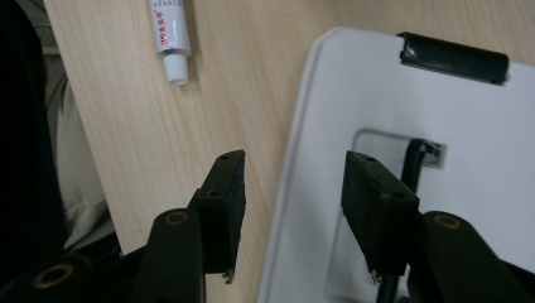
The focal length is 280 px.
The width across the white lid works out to 1.4 cm.
